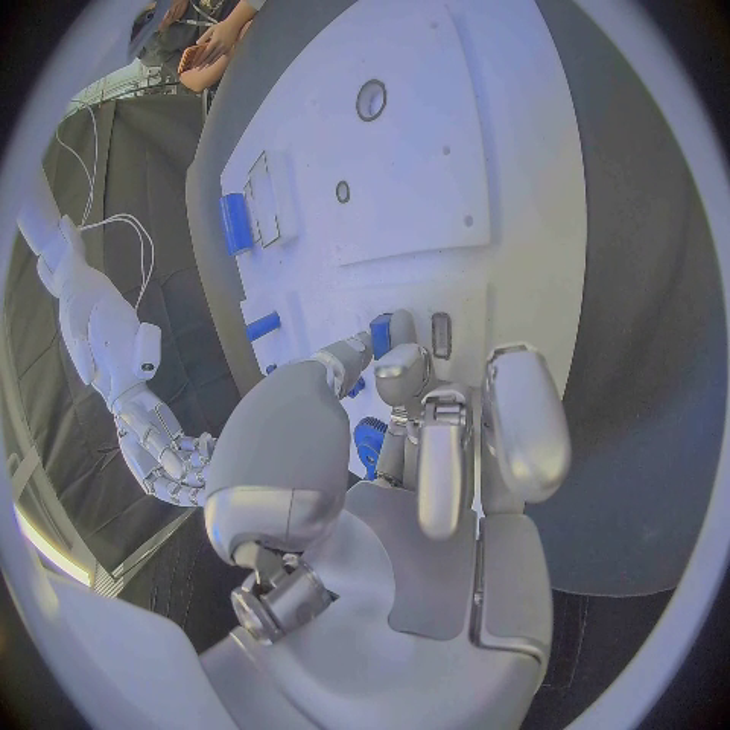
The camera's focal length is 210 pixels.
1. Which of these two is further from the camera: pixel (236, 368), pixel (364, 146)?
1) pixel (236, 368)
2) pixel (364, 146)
1
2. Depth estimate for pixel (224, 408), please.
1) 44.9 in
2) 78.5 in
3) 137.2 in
1
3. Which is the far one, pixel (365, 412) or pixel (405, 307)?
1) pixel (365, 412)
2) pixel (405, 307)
1
